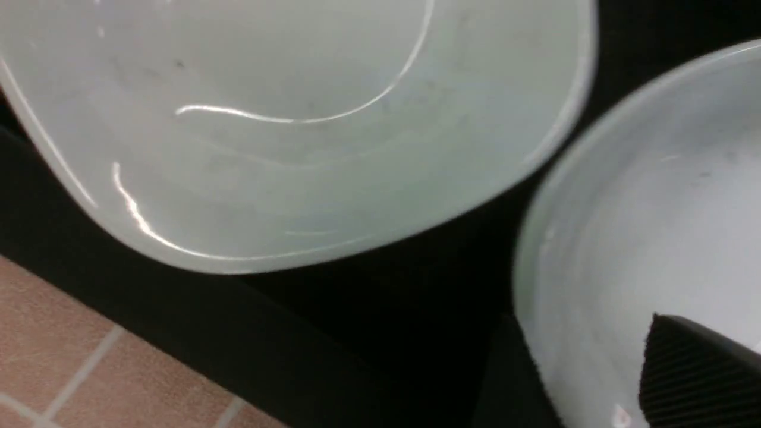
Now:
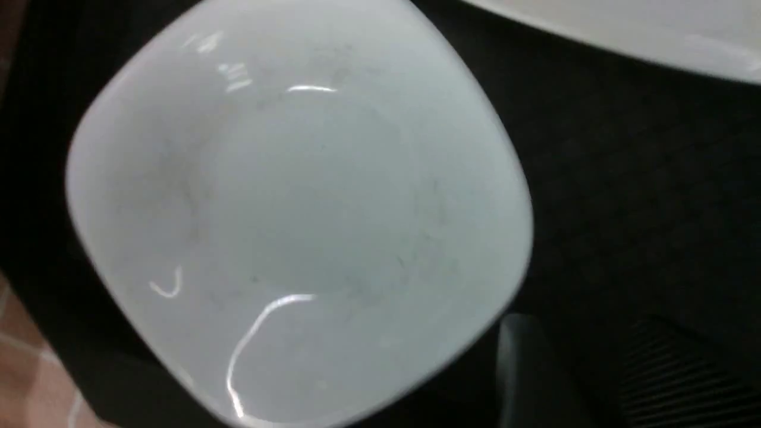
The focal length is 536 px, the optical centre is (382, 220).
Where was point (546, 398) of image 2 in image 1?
on the gripper
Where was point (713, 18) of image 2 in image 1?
out of view
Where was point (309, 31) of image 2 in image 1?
out of view
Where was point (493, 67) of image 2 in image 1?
out of view
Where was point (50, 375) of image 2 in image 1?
out of view
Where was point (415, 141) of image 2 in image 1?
out of view
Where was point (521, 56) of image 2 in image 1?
out of view
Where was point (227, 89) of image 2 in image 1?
out of view
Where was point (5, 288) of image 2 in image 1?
out of view
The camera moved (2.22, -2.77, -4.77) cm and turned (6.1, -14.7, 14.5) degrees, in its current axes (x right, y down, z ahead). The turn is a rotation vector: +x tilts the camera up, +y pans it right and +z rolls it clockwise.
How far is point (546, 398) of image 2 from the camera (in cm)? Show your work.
Match in image 1: it moves with the camera, so can't triangulate
Depth by eye: about 9.1 cm
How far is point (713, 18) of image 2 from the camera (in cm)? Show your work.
Match in image 1: out of view, so can't triangulate
Depth by eye: about 18.0 cm
